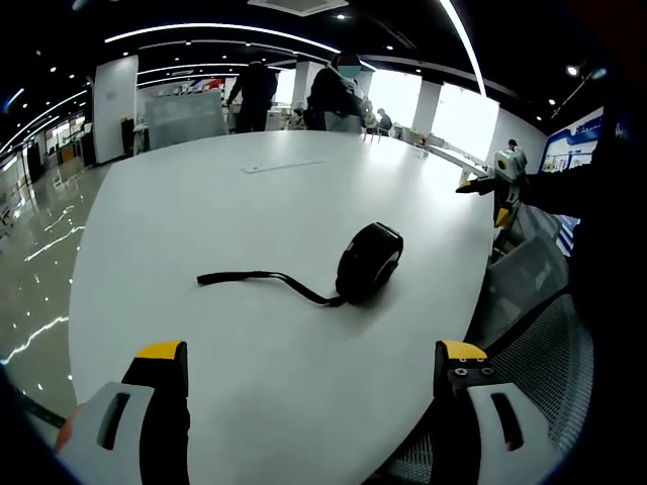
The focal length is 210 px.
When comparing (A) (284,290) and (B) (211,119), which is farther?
(B) (211,119)

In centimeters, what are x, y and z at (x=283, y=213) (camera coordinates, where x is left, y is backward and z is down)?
(6.7, -38.6, -7.2)

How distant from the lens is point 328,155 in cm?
77.6

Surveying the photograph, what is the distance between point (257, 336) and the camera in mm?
199

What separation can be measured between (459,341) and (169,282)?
1.268 feet

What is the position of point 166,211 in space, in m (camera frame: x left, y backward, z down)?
(0.300, -0.338, -0.081)

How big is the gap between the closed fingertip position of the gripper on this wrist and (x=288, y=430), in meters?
0.095

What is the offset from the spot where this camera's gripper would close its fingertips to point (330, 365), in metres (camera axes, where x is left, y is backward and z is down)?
(-0.006, -0.073, 0.050)

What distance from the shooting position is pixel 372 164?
79.6 cm

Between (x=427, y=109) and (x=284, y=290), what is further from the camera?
(x=427, y=109)

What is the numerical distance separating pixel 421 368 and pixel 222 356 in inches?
8.16

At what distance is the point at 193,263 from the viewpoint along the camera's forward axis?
0.844ft

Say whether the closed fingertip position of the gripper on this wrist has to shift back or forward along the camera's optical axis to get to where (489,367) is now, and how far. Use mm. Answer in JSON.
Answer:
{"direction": "back", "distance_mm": 50}

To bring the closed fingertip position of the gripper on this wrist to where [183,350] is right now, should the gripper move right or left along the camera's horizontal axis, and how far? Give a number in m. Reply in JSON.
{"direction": "left", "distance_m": 0.078}

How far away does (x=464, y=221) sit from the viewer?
1.776 feet

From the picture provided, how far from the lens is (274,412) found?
144 millimetres

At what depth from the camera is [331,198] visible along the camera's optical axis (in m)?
0.469

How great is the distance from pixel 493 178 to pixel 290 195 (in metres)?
0.459

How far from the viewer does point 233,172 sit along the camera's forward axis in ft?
1.693

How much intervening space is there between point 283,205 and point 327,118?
1.236m

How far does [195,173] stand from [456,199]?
0.890 m

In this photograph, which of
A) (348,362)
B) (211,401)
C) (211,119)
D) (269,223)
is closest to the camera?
(211,401)

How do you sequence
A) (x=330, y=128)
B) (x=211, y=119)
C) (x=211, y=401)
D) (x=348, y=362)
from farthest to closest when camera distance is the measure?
(x=330, y=128) → (x=211, y=119) → (x=348, y=362) → (x=211, y=401)

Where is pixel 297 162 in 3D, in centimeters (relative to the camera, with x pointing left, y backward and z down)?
(7.2, -64.2, -28.9)

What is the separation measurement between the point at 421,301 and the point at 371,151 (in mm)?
974

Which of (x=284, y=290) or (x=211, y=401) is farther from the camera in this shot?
(x=284, y=290)

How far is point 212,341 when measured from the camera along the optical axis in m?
0.184
